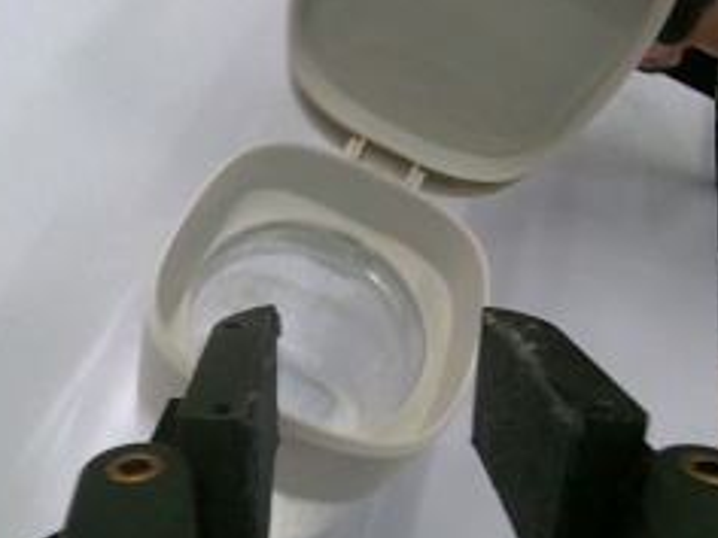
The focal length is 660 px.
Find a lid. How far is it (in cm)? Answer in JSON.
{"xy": [467, 74], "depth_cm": 15.2}
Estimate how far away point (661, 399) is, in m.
0.294
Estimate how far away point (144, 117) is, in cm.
28.9
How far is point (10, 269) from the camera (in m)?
0.241
